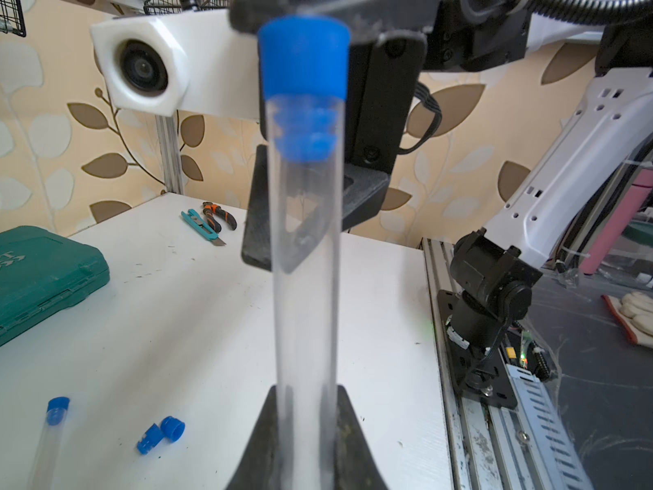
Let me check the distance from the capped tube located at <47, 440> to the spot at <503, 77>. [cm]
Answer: 81.8 cm or so.
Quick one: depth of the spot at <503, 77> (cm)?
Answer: The depth is 54.4 cm.
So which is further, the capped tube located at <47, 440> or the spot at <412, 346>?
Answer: The spot at <412, 346> lies farther out.
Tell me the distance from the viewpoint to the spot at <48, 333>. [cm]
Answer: Roughly 33.0 cm.
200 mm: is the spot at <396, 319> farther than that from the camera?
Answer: Yes.
